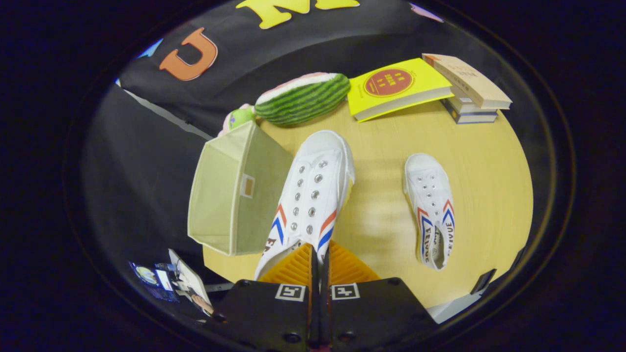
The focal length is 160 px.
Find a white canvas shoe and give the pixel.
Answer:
(313, 192)

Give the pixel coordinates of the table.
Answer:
(387, 214)

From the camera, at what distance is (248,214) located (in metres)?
0.25

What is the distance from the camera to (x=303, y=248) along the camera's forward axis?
0.407 ft

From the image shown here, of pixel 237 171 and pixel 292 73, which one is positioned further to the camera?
pixel 292 73

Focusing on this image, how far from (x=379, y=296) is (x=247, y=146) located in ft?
0.96

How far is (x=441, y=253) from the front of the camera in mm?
167

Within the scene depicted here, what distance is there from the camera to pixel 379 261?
0.821 feet

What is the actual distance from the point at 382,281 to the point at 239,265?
0.48 meters

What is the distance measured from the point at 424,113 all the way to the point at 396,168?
8.21 inches

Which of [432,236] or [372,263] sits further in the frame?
[372,263]

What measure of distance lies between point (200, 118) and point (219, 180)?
2.149ft

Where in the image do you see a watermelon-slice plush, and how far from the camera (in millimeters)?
(303, 99), 357 millimeters

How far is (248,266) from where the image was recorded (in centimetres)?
37.2

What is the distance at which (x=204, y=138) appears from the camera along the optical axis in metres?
0.82

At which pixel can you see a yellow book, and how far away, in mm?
(397, 87), 287 mm

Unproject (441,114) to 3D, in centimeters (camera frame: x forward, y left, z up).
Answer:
(29.5, -33.9, 19.4)

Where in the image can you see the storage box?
(235, 196)

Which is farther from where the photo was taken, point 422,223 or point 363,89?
point 363,89

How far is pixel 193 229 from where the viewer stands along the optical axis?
290 millimetres

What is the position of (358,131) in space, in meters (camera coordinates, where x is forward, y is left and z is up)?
(0.384, -0.115, 0.131)

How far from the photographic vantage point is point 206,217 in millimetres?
340
